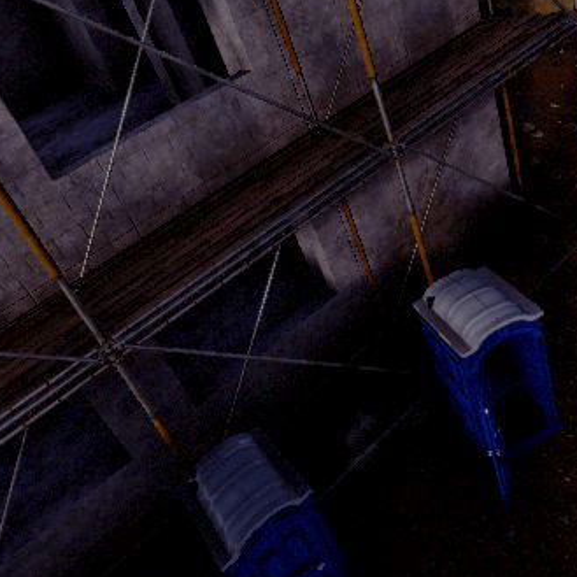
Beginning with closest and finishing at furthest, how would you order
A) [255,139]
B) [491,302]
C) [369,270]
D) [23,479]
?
[491,302] → [255,139] → [369,270] → [23,479]

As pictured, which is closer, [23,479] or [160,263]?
[160,263]

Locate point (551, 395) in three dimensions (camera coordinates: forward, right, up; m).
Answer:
(7.73, 3.45, -1.34)

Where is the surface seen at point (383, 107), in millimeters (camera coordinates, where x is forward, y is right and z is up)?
(6402, 1117, 2159)

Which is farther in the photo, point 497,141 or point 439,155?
point 497,141

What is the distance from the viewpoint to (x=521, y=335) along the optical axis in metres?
7.67

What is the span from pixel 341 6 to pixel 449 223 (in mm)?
4690

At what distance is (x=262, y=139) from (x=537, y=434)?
5.53 meters

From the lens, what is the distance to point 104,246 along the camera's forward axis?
6943 millimetres

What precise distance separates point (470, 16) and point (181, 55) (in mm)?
5131

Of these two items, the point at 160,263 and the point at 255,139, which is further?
the point at 255,139

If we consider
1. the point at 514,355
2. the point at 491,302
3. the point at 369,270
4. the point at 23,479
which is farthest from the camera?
the point at 23,479

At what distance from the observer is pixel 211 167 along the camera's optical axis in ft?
24.2

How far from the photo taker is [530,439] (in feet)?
26.5

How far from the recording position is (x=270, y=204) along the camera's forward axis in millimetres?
6612

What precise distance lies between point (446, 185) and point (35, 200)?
701 cm

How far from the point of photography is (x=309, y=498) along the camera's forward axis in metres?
6.30

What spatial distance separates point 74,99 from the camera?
15.0 metres

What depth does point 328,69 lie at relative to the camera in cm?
784

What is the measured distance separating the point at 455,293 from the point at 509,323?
29.4 inches

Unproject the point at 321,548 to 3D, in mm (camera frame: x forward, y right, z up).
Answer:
(6666, 357, -2771)

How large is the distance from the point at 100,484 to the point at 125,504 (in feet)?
1.89

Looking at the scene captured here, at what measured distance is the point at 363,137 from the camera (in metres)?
7.12
